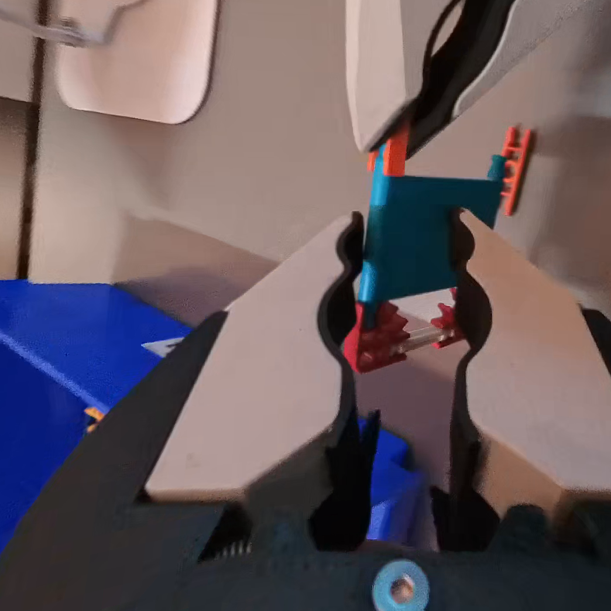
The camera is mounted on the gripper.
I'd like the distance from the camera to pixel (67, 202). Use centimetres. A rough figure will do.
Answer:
42cm.
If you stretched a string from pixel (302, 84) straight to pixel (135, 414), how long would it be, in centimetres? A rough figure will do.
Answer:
23cm.
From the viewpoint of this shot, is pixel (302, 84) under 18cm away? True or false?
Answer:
False.
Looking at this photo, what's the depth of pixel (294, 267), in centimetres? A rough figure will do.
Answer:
11cm.
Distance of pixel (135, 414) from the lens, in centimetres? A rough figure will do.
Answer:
8cm.
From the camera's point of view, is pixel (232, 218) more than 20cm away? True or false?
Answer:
True.
